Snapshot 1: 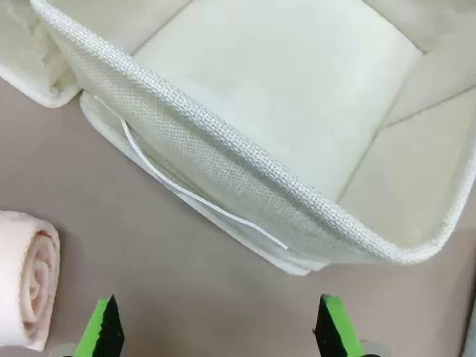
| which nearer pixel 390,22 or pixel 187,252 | pixel 187,252 |
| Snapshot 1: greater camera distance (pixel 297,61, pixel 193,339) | pixel 297,61 |
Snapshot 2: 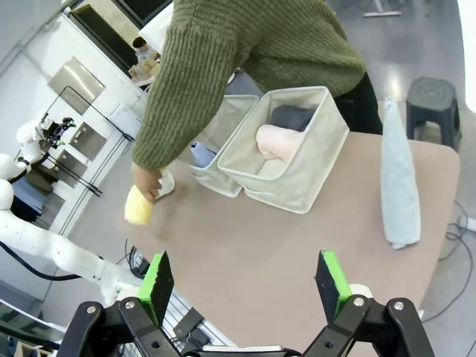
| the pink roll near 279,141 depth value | 69.1 centimeters |
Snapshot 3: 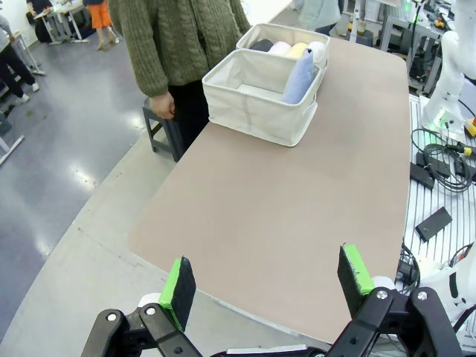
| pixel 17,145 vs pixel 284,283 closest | pixel 284,283 |
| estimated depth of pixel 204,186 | 65.8 centimeters |
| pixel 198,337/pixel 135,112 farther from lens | pixel 135,112 |
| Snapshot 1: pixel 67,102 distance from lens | 25.2 centimeters |
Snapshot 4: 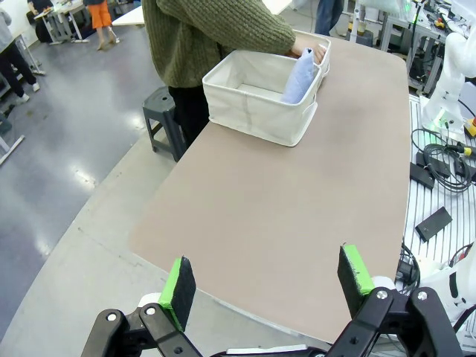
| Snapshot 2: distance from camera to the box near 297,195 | 57.9 centimeters |
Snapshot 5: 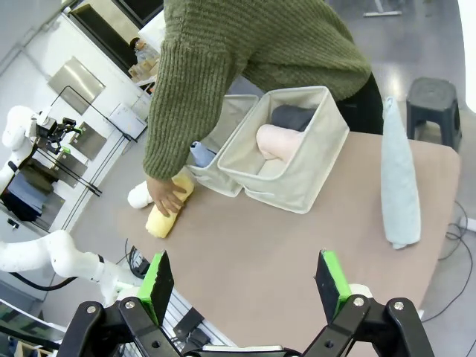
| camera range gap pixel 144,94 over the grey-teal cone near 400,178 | 387.7 centimeters |
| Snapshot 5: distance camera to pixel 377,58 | 204.5 centimeters |
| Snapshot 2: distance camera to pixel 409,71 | 176.3 centimeters |
